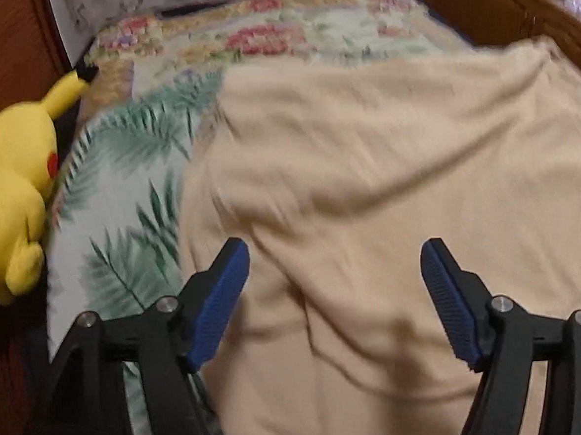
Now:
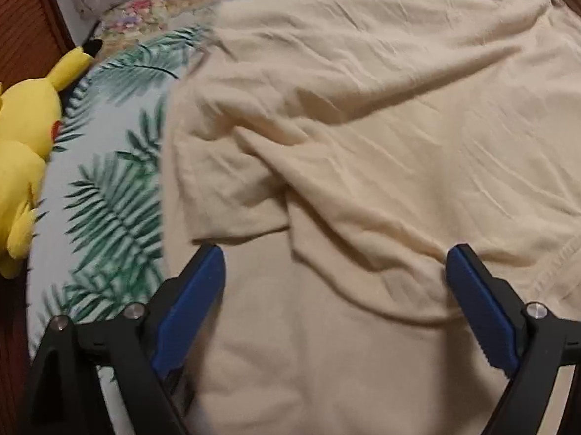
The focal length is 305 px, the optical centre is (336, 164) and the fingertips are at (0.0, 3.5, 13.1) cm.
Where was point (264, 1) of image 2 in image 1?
[271, 70]
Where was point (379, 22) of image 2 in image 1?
[385, 97]
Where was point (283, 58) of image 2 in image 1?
[292, 145]
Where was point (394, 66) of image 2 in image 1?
[401, 156]
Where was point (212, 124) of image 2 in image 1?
[228, 224]
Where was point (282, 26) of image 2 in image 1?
[290, 104]
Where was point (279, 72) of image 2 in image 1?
[290, 168]
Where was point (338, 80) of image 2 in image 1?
[348, 178]
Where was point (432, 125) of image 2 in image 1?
[434, 217]
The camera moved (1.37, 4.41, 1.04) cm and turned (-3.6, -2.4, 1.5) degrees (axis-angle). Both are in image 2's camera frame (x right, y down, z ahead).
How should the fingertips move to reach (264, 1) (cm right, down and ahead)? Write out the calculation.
Same point in image 1: (271, 70)
Lens distortion: too large to triangulate
Estimated depth ≈ 21.3 cm
Right of the camera ≈ -5.8 cm
Down from the camera ≈ -13.1 cm
From the fingertips = (right, down, depth) - fingertips = (-5.8, -13.1, 21.3) - (0.0, 3.5, 13.1) = (-5.8, -16.6, 8.2) cm
Between the fingers? no
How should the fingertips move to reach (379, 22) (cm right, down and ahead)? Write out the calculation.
Same point in image 1: (385, 97)
Lens distortion: too large to triangulate
Estimated depth ≈ 22.8 cm
Right of the camera ≈ 3.5 cm
Down from the camera ≈ -11.7 cm
From the fingertips = (right, down, depth) - fingertips = (3.5, -11.7, 22.8) - (0.0, 3.5, 13.1) = (3.5, -15.2, 9.7) cm
Between the fingers? no
